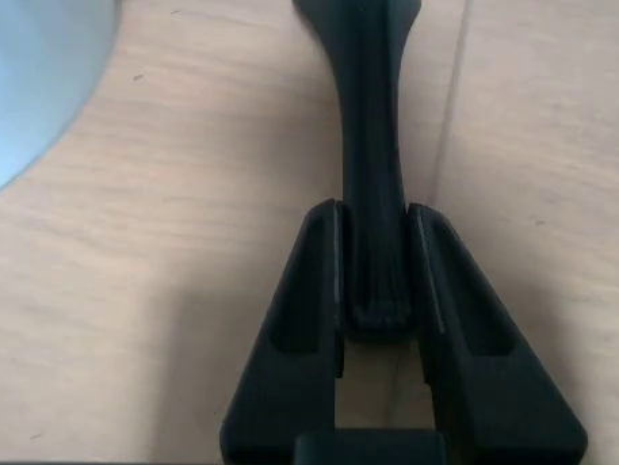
Prompt: Does the black utensil at (x=369, y=166) lie beyond 2 in of the camera? Yes or no?
Response: yes

Prompt: Need depth of point (x=169, y=273) from the camera. [inches] A rough figure will do. Digits only.
Response: 5

Prompt: Let me know the depth of point (x=275, y=214). [inches] A rough figure will do. Digits only.
Response: 6

Prompt: need distance point (x=203, y=119) to point (x=179, y=419)
[inches] A rough figure will do. Digits only.
Response: 4

Prompt: distance camera point (x=396, y=44)
[inches] A rough figure will do. Digits only.
Response: 6

Prompt: Please compute the straight-line distance between the black utensil at (x=369, y=166) and point (x=396, y=44). [inches] A rough figure will do. Digits only.
Response: 2

Prompt: Camera-to-point (x=203, y=119) range, in inches? A rough figure will do. Digits only.
Response: 6

Prompt: Depth estimate for point (x=201, y=359), please. [inches] A rough figure will do. Digits only.
Response: 5

